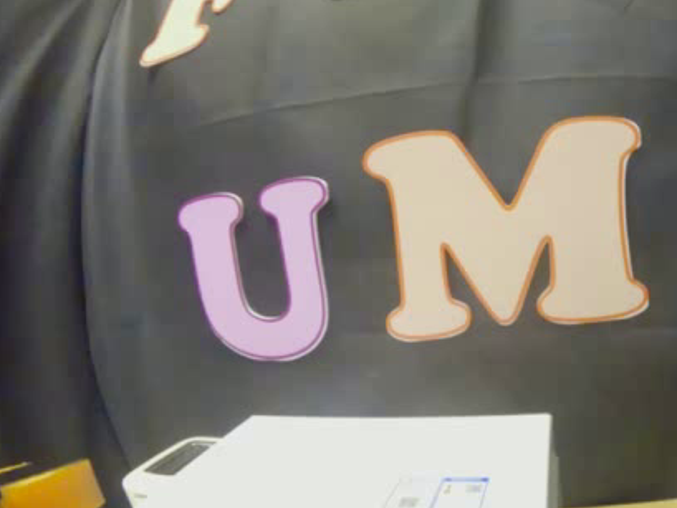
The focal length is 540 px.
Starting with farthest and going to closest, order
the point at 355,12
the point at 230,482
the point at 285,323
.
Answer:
the point at 285,323 > the point at 355,12 > the point at 230,482

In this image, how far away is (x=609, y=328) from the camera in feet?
2.046

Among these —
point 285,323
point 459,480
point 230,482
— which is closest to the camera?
point 459,480

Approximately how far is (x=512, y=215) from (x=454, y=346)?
21.7 centimetres

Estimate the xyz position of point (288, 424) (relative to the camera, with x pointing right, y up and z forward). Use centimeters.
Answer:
(-8.1, -24.3, 68.5)

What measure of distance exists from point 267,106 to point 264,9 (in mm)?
203

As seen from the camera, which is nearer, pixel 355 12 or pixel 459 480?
pixel 459 480

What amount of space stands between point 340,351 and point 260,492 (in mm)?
324

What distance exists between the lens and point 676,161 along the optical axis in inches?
22.25

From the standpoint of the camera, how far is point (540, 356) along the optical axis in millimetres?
663

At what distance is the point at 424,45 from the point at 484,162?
216mm

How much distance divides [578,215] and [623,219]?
0.191 feet

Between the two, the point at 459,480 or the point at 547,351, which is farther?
the point at 547,351

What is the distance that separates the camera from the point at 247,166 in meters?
0.823

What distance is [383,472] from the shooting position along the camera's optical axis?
1.613ft

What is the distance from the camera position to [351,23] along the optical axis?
0.735 m

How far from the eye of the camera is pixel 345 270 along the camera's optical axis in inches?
30.08

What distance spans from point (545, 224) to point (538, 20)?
1.057ft

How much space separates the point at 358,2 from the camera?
0.730 m

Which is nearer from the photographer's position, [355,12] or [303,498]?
[303,498]

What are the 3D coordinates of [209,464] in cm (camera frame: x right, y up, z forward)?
(-18.1, -25.7, 58.7)

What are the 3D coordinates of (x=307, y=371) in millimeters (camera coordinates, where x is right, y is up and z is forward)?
(-56, -197, 821)

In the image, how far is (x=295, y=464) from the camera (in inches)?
21.67
